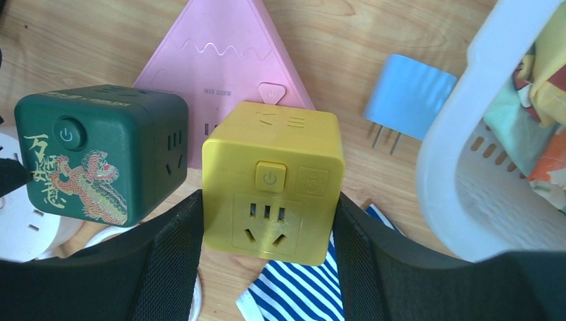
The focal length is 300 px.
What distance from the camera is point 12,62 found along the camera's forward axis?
222 millimetres

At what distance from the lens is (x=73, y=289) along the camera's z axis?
0.053m

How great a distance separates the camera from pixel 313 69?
0.204 meters

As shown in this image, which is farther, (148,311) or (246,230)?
(246,230)

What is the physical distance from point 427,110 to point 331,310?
0.159 metres

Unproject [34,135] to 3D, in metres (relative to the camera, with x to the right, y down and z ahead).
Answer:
(-0.106, -0.011, 0.126)

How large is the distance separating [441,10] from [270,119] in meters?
0.138

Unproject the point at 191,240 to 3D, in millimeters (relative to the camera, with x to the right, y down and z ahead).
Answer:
(-37, 32, 120)

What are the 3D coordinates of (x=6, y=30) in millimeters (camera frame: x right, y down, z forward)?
(-203, -95, 217)

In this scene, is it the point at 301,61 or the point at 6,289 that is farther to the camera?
the point at 301,61

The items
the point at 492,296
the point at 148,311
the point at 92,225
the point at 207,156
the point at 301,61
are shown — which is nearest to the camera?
the point at 492,296

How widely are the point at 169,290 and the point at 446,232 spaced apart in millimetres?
99

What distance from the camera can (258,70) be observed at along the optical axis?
0.167m

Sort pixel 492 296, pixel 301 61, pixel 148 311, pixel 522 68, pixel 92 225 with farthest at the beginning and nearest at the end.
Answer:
1. pixel 92 225
2. pixel 301 61
3. pixel 522 68
4. pixel 148 311
5. pixel 492 296

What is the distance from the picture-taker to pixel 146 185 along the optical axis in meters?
0.136

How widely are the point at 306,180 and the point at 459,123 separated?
58 millimetres

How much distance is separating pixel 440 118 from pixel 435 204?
31mm

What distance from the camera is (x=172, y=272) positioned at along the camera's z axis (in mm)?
101

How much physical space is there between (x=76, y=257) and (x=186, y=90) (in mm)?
122

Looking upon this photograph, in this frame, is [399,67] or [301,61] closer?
[399,67]

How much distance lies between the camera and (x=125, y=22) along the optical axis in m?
0.209

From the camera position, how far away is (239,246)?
13.7cm

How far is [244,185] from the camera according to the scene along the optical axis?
12.6 centimetres
